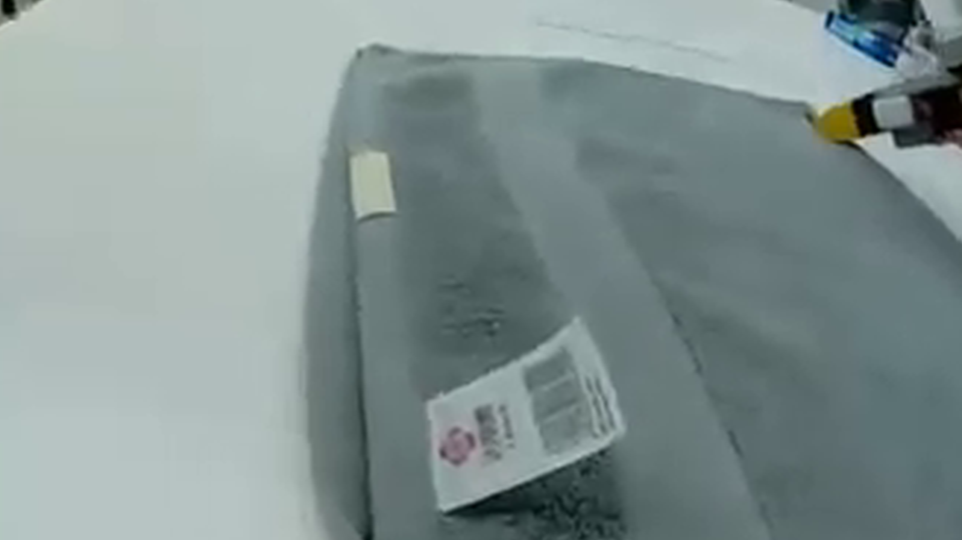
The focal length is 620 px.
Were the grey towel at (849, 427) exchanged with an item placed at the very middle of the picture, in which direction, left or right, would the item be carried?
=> right
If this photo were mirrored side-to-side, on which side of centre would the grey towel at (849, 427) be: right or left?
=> left
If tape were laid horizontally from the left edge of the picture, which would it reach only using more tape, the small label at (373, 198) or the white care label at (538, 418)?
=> the white care label
